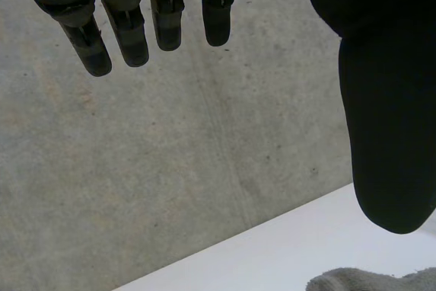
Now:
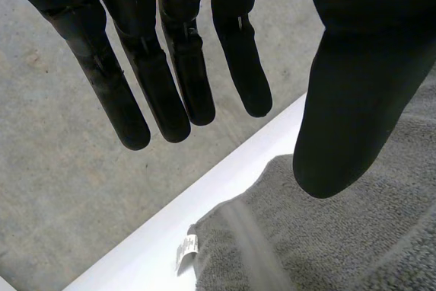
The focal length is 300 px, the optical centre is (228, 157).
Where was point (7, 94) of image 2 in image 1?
[50, 126]
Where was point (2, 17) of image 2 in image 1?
[71, 57]
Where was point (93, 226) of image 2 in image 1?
[86, 270]
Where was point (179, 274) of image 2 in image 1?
out of view
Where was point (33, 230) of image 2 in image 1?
[27, 259]
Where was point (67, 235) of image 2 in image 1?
[57, 272]
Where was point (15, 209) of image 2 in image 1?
[18, 234]
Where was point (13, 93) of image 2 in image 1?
[55, 126]
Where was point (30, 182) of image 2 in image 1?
[41, 212]
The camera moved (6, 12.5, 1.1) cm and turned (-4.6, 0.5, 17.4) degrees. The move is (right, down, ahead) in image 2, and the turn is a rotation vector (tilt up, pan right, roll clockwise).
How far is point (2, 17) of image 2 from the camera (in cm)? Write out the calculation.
Same point in image 1: (71, 57)
Lens distortion: small
Corrected for the turn = (71, 57) rotated by (4.6, -0.5, -17.4) degrees = (37, 83)
Disparity in y = 83 − 17 = 66 px
Pixels from centre = 83 − 157 = -74 px
Depth = (focal length × move down − pixels from centre × move ahead) / disparity = (300 × 12.5 − (-74) × 1.1) / 66 = (3750 − (-81.4)) / 66 = 3831.4 / 66 = 58.1 cm
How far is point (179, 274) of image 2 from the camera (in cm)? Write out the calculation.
Same point in image 1: out of view, so can't triangulate
Depth by eye ≈ 38.7 cm
